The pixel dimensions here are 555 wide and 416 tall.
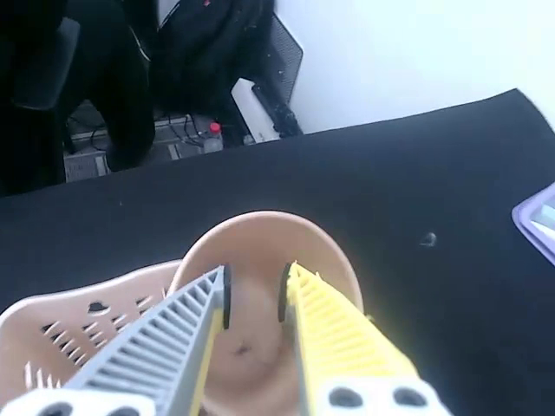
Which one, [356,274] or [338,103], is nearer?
[356,274]

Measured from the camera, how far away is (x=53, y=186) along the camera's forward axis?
39.4 cm

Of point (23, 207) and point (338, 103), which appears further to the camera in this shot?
point (338, 103)

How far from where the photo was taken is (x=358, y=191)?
44.8 cm

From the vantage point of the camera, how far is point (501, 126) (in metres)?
0.54

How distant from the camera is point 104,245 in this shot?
369mm

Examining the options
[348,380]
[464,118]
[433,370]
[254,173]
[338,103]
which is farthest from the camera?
[338,103]

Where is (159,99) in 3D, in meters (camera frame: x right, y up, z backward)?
(-0.318, 0.306, -1.168)

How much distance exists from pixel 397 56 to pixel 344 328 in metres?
0.75

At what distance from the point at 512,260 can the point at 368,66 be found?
52.5cm

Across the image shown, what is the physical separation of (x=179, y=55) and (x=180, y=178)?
764 millimetres

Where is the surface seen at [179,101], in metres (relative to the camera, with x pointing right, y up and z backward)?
(-0.262, 0.302, -1.179)

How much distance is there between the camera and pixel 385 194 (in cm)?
45.1

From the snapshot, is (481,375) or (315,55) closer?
(481,375)

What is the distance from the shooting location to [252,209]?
41.6 cm

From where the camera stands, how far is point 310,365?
0.09 m

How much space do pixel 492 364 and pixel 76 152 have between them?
111.3 cm

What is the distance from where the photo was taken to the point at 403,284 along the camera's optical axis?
1.291 feet

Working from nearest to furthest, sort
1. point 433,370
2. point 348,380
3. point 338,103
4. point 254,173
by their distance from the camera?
point 348,380, point 433,370, point 254,173, point 338,103

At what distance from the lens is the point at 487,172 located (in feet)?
1.61

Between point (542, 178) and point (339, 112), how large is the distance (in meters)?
0.50

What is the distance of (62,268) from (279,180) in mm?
230

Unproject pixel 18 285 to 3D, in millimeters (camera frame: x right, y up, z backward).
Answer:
(-212, -70, -336)
